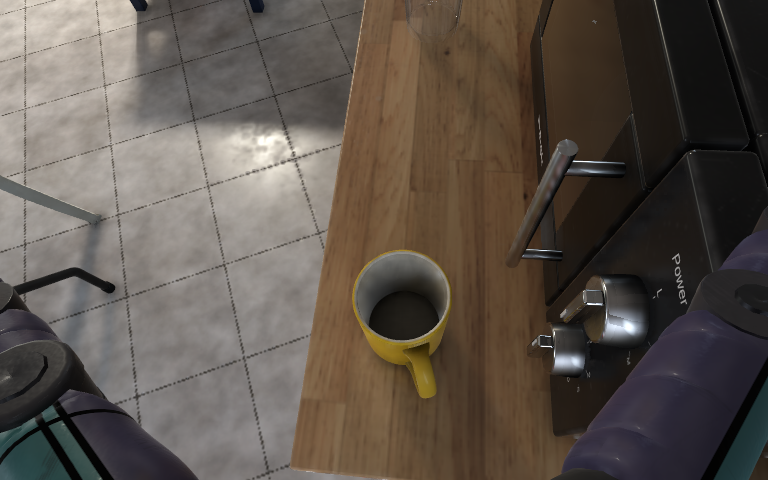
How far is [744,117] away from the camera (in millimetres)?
219

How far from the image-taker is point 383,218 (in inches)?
19.95

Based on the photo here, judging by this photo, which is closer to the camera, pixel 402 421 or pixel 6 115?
pixel 402 421

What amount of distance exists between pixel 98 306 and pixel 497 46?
1.435 m

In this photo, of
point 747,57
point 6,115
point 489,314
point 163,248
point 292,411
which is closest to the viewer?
point 747,57

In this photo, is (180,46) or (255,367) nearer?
(255,367)

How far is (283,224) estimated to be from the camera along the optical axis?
1.553 metres

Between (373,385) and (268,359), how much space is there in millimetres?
1009

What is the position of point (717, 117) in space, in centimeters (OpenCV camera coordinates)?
(15.5, -5.7, 21.5)

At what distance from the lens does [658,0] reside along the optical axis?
0.251 m

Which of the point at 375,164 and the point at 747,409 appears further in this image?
the point at 375,164

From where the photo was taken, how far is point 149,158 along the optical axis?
67.16 inches

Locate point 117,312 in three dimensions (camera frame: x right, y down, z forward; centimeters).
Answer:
(-83.7, 22.8, 145.1)

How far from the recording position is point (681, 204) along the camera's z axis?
21.2 centimetres

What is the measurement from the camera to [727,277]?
5.5cm

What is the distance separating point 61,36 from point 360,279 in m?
2.347

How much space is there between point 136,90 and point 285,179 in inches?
31.02

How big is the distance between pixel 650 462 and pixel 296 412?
136.3cm

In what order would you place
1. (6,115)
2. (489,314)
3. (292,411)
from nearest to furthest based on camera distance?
1. (489,314)
2. (292,411)
3. (6,115)

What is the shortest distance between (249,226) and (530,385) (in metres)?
1.289

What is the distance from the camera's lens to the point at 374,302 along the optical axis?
0.448 metres

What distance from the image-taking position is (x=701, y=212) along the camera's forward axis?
197 millimetres

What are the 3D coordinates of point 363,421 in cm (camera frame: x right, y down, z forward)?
(-1.9, 16.4, 41.8)
